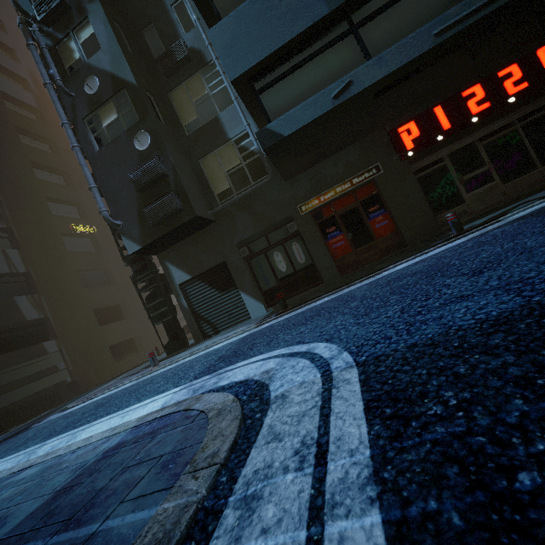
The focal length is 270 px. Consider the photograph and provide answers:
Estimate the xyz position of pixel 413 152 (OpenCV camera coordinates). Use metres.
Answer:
(4.29, -3.64, 8.30)

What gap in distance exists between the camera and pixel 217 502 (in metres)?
1.29

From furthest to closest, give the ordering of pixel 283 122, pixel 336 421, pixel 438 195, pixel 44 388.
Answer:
pixel 44 388 → pixel 438 195 → pixel 283 122 → pixel 336 421

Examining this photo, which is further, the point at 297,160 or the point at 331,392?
the point at 297,160

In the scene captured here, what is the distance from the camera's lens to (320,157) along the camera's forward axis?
356 inches

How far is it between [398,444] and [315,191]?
9.25m

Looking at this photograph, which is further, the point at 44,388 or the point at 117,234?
the point at 44,388

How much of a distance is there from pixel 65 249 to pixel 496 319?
80.1 feet

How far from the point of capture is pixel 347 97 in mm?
6363

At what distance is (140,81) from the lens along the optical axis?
32.1ft

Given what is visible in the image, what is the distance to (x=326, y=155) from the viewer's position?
912 centimetres

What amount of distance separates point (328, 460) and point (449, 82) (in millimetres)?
10513

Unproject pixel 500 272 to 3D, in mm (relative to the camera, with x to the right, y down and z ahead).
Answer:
(2170, 4, 2596)

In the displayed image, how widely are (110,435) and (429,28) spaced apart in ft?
30.7

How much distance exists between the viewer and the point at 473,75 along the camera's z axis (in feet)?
27.1

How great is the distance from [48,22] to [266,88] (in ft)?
31.1

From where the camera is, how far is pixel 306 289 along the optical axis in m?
10.2

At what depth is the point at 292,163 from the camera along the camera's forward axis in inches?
334

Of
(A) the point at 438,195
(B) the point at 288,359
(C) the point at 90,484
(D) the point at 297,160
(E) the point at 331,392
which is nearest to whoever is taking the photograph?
(E) the point at 331,392

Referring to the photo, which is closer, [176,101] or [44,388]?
[176,101]

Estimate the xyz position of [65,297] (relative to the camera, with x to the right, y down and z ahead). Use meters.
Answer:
(-13.79, 1.67, 18.12)

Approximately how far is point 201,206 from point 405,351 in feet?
29.8

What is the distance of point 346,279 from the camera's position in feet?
28.4
